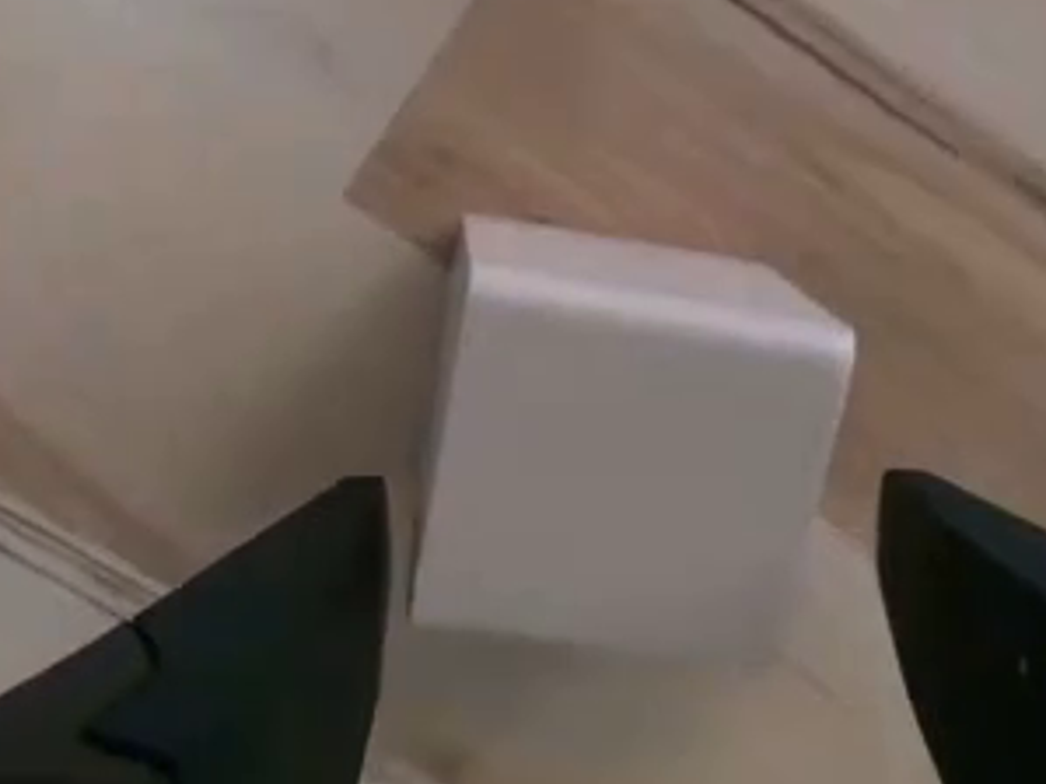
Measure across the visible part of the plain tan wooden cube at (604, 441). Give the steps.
True span ≈ 3.1 cm
Edges: (438, 419), (822, 471)
Span in the image = √((822 - 438)² + (471 - 419)²) = 388 px
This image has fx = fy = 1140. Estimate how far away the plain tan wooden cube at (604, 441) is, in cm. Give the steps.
Distance from the camera = focal length · true span / span in the image = 1140 · 3.1 / 388 = 9.1 cm
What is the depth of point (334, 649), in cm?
8.6
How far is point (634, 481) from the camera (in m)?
0.090
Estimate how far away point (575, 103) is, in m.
0.107
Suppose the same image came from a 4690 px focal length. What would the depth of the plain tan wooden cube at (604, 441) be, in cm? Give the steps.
Distance from the camera = focal length · true span / span in the image = 4690 · 3.1 / 388 = 37.5 cm
